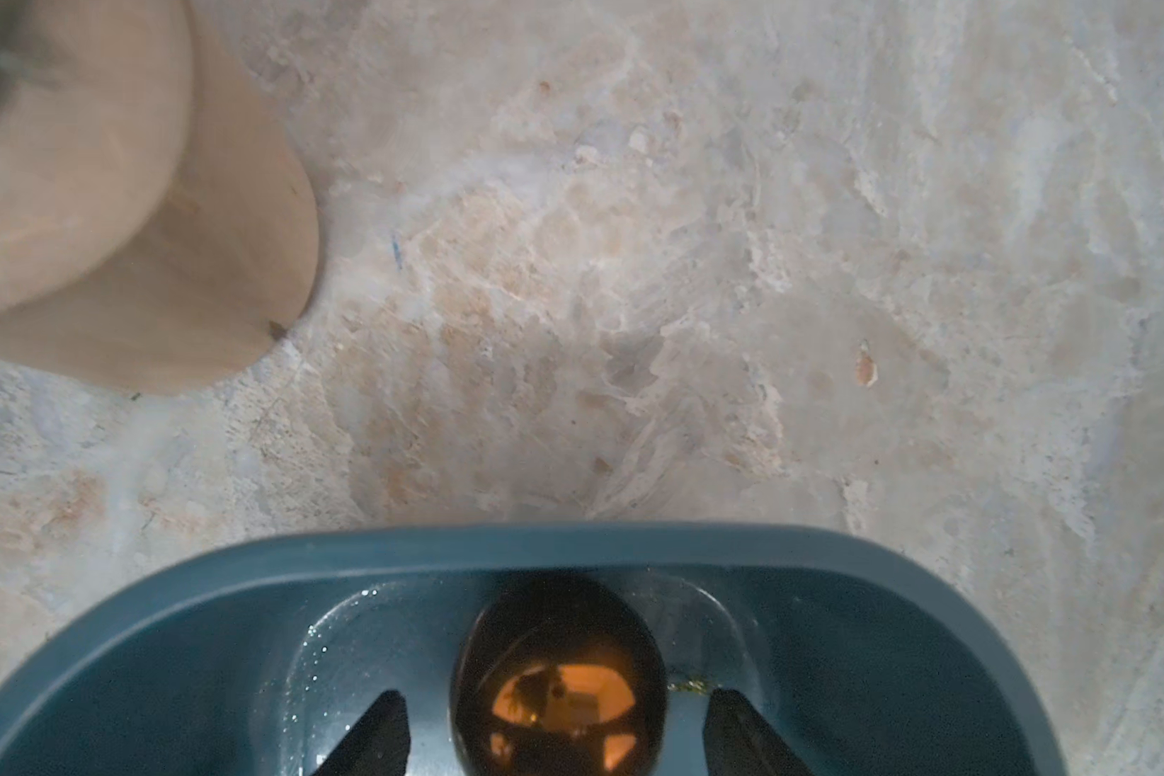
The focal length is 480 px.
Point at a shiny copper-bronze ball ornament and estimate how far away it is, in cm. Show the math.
Location: (559, 677)
Edge pixels: (452, 687), (664, 716)
Size in the image = sqrt((664 - 452)^2 + (716 - 687)^2) = 214 px
Real size ≈ 4.3 cm
Distance = focal length * real size / size in the image = 480 * 4.3 / 214 = 9.6 cm
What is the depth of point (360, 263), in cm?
13.0
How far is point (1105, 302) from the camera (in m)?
0.159
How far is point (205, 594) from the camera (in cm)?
6.2
